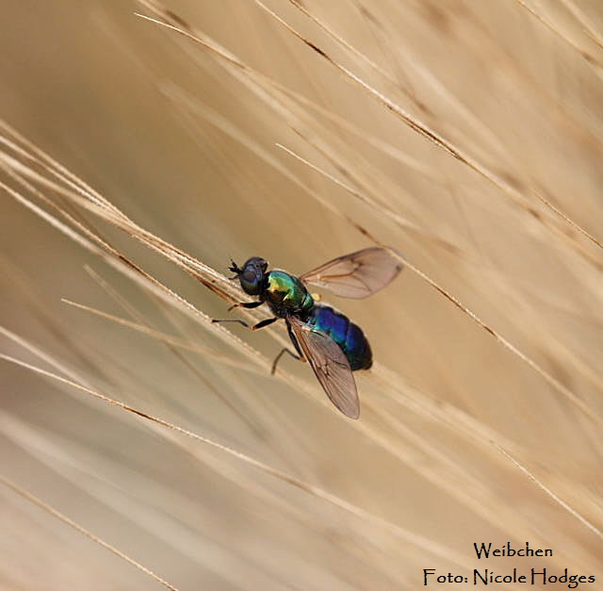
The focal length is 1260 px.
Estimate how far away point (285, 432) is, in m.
0.067
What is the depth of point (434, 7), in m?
0.055
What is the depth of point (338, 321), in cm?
6.7
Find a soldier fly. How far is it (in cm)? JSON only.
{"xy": [319, 319], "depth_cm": 6.7}
